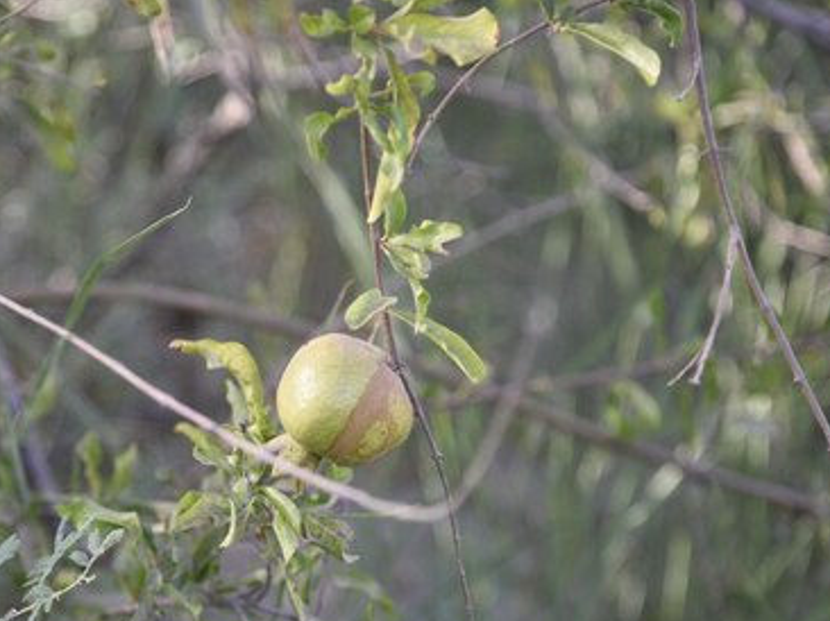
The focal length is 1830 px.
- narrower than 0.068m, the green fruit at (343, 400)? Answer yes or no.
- Yes.
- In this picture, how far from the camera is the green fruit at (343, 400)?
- 0.662m, roughly.
